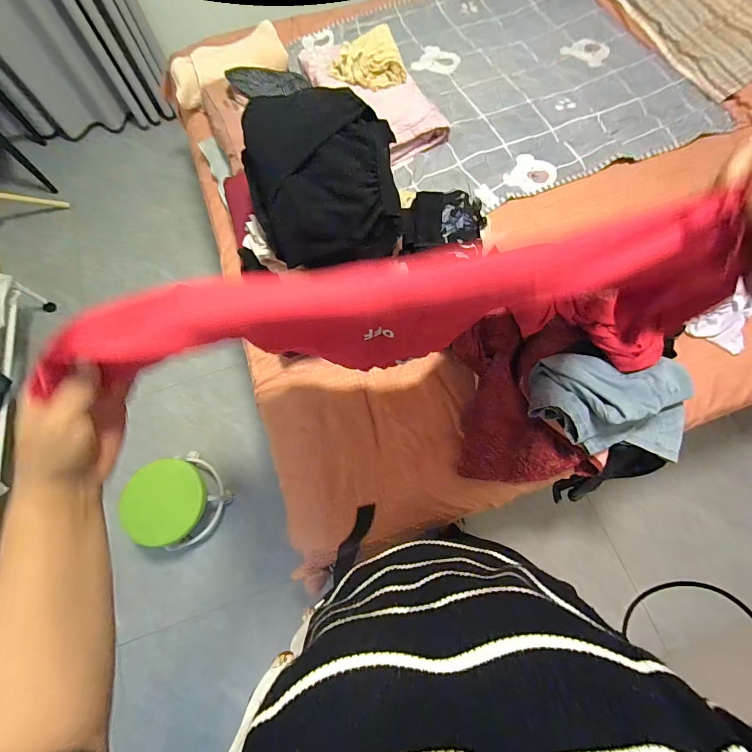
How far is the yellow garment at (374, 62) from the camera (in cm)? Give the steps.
Edge pixels: (332, 75), (399, 50)
True size ~ 21.4 cm
Size in the image = sqrt((399 - 332)**2 + (75 - 50)**2) = 72 px
Focal length ~ 370 px
Distance from the camera = focal length * true size / size in the image = 370 * 21.4 / 72 = 110.0 cm
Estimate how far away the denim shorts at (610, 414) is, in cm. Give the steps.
Edge pixels: (527, 380), (693, 394)
True size ~ 34.6 cm
Size in the image = sqrt((693 - 527)**2 + (394 - 380)**2) = 167 px
Distance from the camera = focal length * true size / size in the image = 370 * 34.6 / 167 = 76.7 cm
